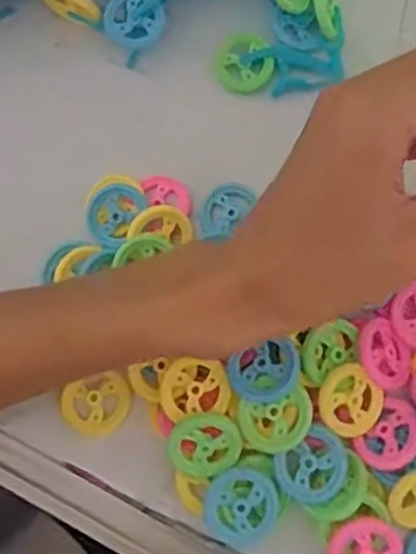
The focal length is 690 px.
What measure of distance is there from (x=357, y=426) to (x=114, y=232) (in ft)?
0.449

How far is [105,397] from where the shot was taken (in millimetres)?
317

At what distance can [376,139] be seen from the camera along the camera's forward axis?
217mm

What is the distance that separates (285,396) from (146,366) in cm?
6.1

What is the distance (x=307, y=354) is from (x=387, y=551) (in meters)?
0.083

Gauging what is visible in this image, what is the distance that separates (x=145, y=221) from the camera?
0.313 meters

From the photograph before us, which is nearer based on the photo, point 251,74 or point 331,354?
point 331,354

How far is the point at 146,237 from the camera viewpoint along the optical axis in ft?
1.032

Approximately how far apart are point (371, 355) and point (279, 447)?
5.4 centimetres

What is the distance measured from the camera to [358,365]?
11.65 inches

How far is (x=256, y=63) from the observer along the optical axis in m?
0.330

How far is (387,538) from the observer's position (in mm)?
294

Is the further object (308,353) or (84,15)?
(84,15)

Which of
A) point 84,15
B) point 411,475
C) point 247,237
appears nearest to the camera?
point 247,237

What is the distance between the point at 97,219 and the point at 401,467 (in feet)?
0.556

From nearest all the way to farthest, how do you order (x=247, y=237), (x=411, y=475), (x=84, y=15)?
(x=247, y=237), (x=411, y=475), (x=84, y=15)

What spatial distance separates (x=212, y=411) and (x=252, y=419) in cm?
1.7

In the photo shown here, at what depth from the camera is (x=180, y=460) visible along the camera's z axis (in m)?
0.299

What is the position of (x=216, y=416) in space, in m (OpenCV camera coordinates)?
(0.004, 0.055, 0.296)

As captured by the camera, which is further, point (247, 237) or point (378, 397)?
point (378, 397)

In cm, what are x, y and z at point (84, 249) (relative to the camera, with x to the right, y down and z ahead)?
(-5.5, -1.4, 31.8)

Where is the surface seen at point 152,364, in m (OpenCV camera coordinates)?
(-0.023, 0.036, 0.306)

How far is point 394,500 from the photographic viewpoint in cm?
29.0
